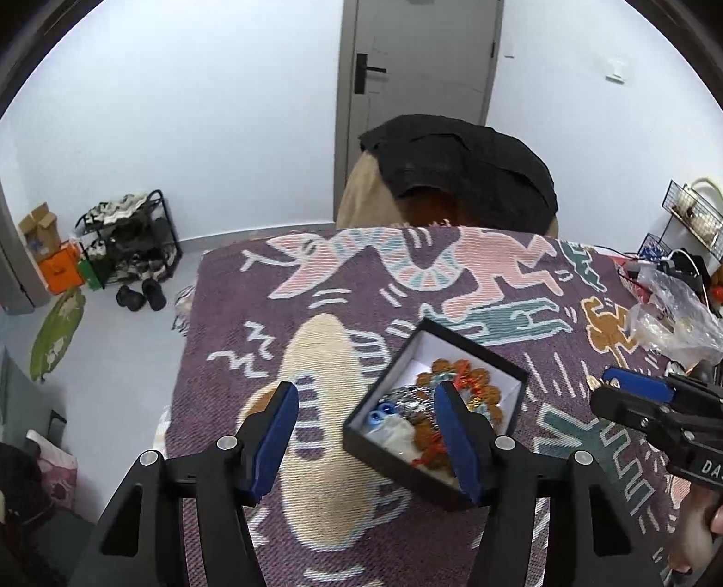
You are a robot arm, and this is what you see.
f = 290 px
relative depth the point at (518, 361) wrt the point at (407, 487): 3.9 inches
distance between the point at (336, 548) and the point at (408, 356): 6.8 inches
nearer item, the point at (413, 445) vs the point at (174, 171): the point at (413, 445)
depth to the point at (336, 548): 5.5 inches
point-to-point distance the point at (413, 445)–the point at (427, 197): 20.1 inches
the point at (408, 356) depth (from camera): 9.6 inches
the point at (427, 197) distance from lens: 22.6 inches
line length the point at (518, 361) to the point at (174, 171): 68.4 inches
